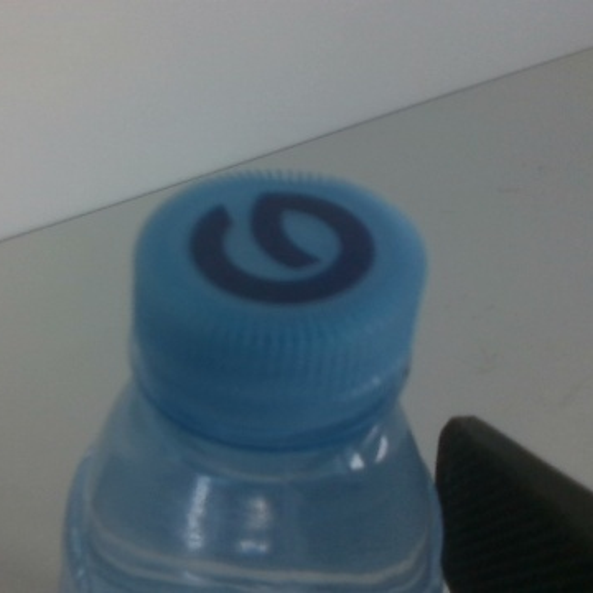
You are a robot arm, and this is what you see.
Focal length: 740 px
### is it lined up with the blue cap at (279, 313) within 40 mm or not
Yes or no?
No

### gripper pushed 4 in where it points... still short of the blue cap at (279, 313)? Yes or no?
Yes

